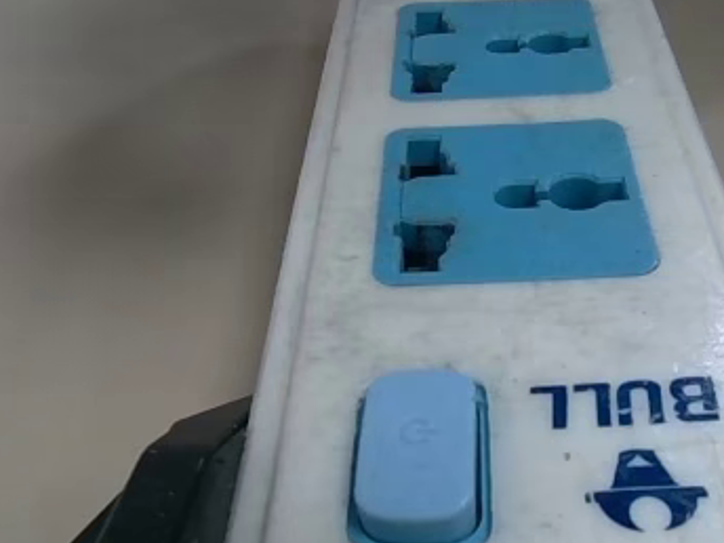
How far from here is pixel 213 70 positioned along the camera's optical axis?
8.26 inches

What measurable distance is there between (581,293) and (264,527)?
1.65 inches

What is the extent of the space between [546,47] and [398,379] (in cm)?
8.1

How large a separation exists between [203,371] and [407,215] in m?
0.048

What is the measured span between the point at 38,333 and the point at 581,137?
0.309ft

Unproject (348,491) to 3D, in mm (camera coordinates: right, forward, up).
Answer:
(-1, 73, -20)

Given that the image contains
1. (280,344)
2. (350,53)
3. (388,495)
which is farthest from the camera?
(350,53)

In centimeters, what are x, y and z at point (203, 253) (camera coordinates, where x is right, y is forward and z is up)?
(-2.9, 15.6, 0.3)

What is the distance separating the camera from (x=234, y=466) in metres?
0.081

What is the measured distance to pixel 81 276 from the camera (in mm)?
154

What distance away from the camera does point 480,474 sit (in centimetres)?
7.2

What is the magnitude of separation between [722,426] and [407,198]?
0.159 ft

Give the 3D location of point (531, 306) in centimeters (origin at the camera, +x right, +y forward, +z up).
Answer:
(1.8, 8.9, -0.4)

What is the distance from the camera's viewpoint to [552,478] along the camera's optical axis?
0.072 meters

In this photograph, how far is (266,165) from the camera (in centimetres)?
17.6

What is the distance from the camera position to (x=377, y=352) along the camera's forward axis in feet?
0.282

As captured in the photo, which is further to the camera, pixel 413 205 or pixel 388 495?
pixel 413 205

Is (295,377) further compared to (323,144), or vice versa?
(323,144)

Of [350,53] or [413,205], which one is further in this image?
[350,53]

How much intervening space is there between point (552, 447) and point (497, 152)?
49mm

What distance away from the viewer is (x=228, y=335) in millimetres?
138

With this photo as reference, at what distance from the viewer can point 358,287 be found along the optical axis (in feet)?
0.310

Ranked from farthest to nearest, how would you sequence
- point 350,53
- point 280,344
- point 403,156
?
point 350,53
point 403,156
point 280,344
